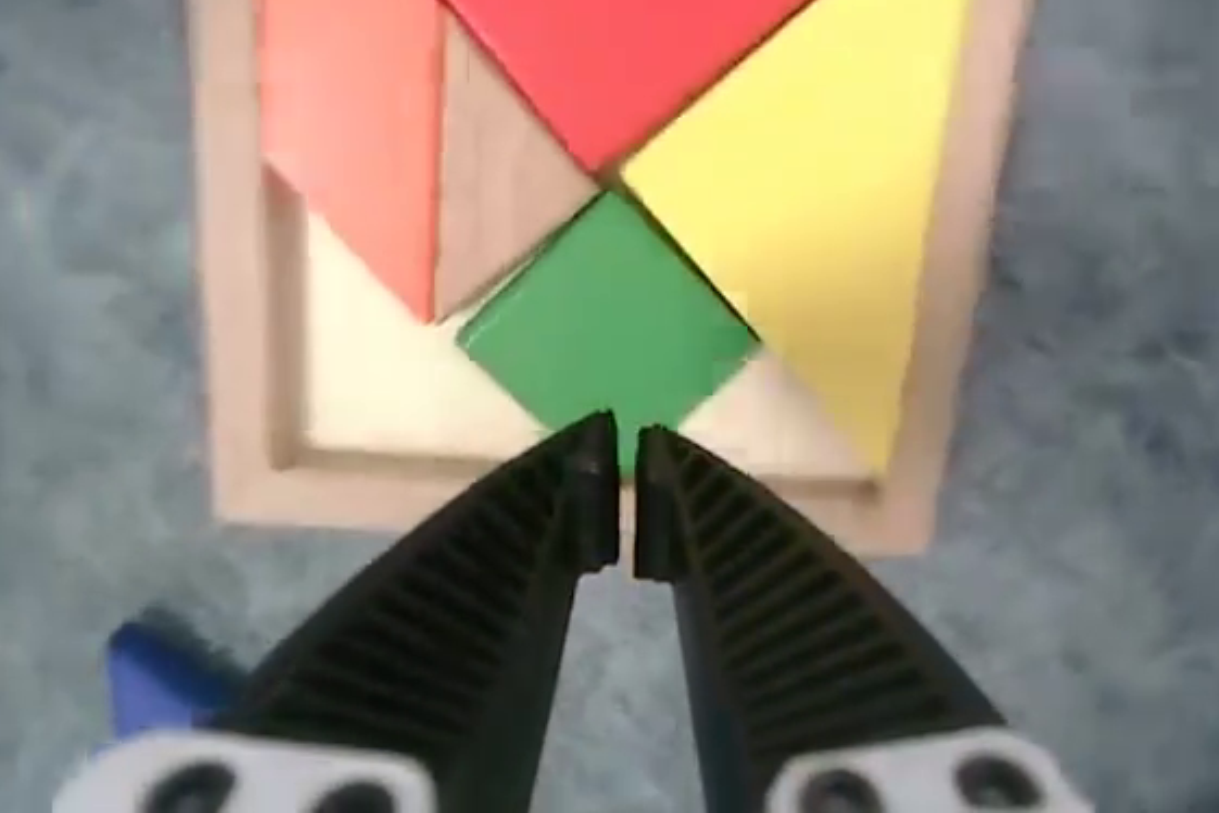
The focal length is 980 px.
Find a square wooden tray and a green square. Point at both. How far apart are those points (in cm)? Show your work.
Square wooden tray: pixel (218, 161), depth ≈ 14.6 cm
Green square: pixel (609, 316), depth ≈ 15.4 cm
Difference in the image plane ≈ 6.2 cm
Depth difference = 15.4 - 14.6 = 0.8 cm
Straight-line distance = sqrt(difference in the image plane^2 + depth difference^2) = sqrt(6.2^2 + 0.8^2) = 6.3 cm
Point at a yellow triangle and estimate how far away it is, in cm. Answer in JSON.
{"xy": [852, 185], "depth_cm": 15.2}
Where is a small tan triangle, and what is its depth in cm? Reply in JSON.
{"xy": [500, 170], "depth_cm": 14.8}
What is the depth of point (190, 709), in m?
0.169
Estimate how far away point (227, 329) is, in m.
0.153
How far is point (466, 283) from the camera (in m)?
0.152
